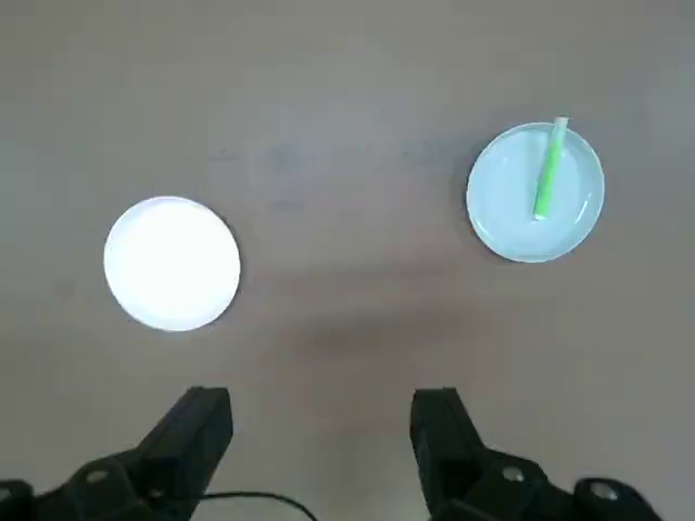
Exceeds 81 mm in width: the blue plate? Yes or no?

Yes

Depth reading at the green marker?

Approximately 550 mm.

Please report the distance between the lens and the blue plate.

Looks like 570 mm.

